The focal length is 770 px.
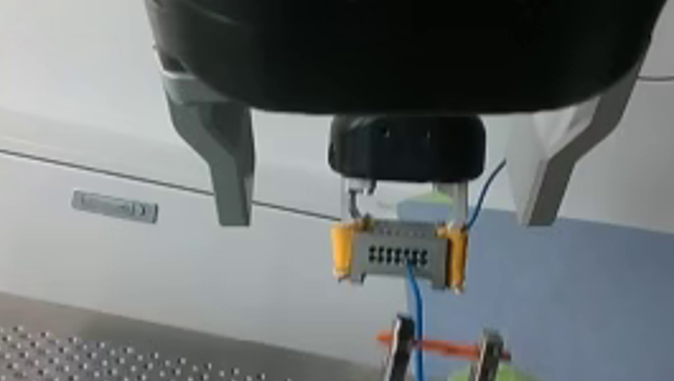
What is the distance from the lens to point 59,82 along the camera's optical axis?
4.261 ft

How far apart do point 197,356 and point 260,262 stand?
1.698 ft

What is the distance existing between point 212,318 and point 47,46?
0.554 m

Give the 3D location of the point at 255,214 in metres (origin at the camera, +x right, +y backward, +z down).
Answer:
(-0.115, -1.084, 0.034)

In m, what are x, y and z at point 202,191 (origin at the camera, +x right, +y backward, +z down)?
(-0.189, -1.076, 0.002)

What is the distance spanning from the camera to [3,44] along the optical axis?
1.285 m

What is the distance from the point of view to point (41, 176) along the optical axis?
1.064 meters

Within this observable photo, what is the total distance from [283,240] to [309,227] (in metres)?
0.040

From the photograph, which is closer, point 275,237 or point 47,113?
point 275,237

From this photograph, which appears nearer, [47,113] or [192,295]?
[192,295]

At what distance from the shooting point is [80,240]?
1082 millimetres

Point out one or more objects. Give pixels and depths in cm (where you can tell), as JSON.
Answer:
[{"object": "cable", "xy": [420, 359]}, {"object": "connector", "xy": [398, 250], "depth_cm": 36.4}]

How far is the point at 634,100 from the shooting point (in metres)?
1.265

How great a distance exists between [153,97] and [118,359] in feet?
2.717

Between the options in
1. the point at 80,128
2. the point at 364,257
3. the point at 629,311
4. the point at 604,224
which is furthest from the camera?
the point at 80,128

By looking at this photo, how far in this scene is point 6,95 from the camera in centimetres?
130.0

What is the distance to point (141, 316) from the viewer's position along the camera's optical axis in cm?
110.3

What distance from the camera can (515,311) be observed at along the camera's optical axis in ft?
2.759
